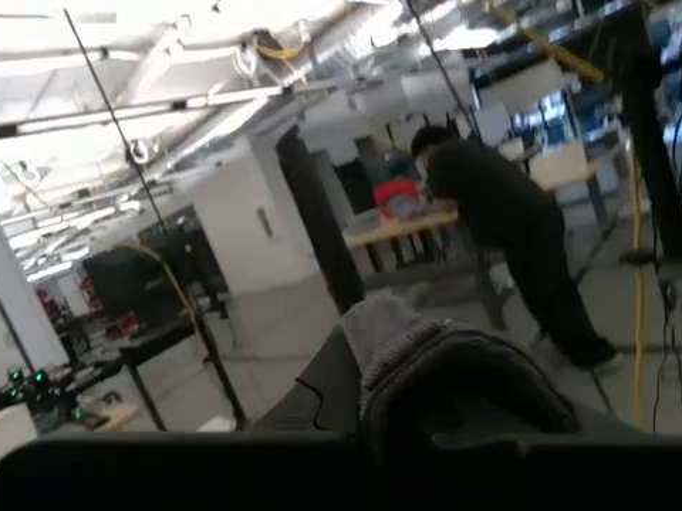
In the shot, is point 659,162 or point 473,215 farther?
point 473,215

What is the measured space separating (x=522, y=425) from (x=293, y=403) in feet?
0.100

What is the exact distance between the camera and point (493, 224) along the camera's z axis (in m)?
2.287

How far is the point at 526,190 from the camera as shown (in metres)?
2.201

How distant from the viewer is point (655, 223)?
0.894 meters

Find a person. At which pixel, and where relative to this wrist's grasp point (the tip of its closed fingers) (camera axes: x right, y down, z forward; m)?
(506, 229), offset (0.790, -0.147, 2.141)

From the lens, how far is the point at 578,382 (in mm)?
2258

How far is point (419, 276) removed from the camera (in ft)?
9.300

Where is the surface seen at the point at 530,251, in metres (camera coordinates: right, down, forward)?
(0.907, -0.017, 2.235)

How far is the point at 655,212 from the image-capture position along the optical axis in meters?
0.886

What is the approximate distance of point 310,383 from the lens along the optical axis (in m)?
0.070

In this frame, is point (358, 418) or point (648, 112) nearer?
point (358, 418)

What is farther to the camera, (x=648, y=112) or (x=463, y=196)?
(x=463, y=196)

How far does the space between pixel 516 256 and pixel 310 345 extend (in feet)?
6.600

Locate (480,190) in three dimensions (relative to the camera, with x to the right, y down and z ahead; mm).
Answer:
(681, -316, 2276)

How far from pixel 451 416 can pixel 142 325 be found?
9.410 feet

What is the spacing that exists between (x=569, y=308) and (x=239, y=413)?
1.996 m

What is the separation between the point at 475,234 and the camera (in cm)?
240.7
